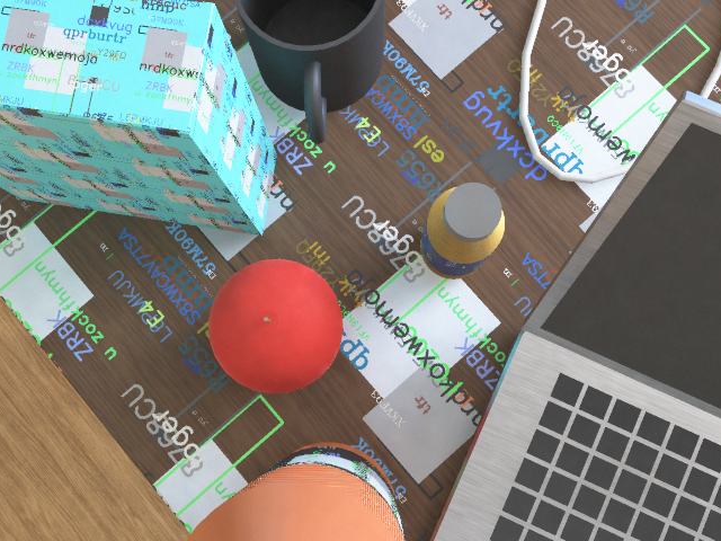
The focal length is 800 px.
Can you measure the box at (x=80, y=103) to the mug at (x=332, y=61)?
About 18.0 centimetres.
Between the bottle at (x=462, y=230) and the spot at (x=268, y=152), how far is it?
Around 15.1 centimetres.
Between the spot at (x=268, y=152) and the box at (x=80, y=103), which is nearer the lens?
That's the box at (x=80, y=103).
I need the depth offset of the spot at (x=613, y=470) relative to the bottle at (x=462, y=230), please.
7.2 centimetres behind.
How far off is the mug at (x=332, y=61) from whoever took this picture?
46.4 centimetres or so.
